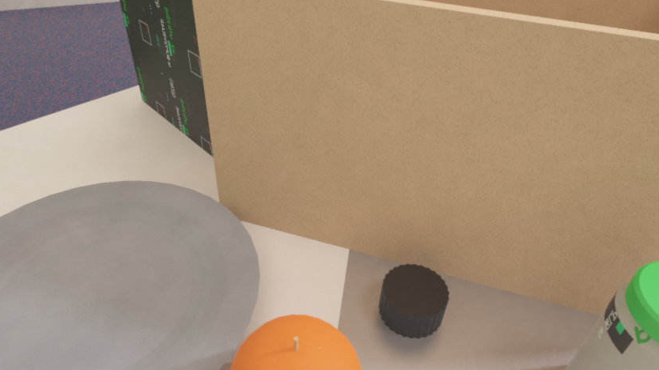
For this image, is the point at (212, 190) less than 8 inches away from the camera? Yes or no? no
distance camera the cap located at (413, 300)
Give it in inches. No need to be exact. Approximately 14 inches.
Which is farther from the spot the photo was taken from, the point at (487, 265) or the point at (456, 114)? The point at (487, 265) is farther.
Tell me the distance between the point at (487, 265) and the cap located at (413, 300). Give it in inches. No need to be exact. Close to 3 inches.
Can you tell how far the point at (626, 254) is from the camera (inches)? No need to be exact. I'd say 14 inches.
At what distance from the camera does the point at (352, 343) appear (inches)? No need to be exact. Estimated at 14 inches.
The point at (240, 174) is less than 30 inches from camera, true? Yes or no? yes
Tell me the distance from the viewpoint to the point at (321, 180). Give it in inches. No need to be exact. The camera is 15 inches from the point at (321, 180).
